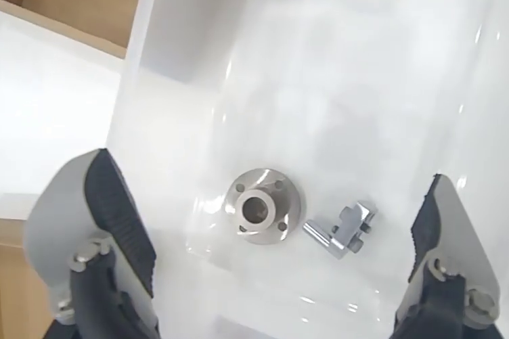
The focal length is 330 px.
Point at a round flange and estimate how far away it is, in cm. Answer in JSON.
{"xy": [261, 203], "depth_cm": 23.7}
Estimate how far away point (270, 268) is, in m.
0.247
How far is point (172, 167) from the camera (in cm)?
25.6
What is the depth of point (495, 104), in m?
0.202
